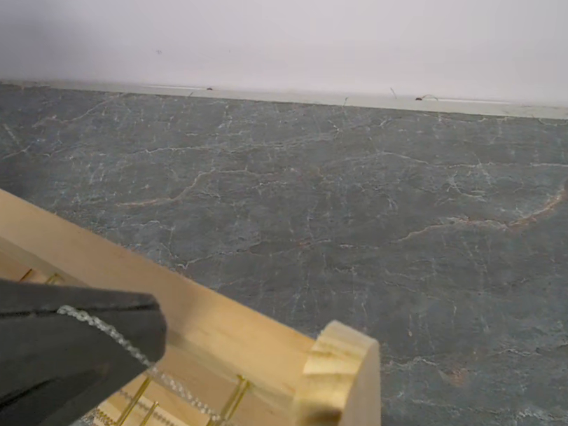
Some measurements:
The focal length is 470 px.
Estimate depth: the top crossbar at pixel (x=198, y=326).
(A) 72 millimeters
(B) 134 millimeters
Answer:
B
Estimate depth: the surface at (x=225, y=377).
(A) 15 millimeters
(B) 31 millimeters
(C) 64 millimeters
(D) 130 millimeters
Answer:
D
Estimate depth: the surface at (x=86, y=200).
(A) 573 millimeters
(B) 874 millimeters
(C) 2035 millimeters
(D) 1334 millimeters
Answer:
A
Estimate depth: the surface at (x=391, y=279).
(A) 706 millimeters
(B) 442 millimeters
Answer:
B
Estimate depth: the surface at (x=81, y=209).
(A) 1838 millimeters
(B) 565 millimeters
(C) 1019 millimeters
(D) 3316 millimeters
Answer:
B
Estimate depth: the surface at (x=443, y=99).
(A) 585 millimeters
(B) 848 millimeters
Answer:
A
